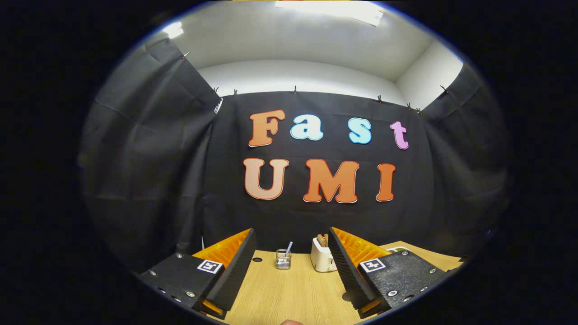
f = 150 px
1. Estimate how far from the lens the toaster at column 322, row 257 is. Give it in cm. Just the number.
48.1
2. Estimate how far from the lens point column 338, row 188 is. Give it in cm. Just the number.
84.8
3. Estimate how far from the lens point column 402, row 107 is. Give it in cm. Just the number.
106.0
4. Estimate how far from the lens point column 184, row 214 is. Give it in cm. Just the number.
66.5
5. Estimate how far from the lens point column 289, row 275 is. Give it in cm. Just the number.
45.4
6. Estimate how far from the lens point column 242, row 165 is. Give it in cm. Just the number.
91.5
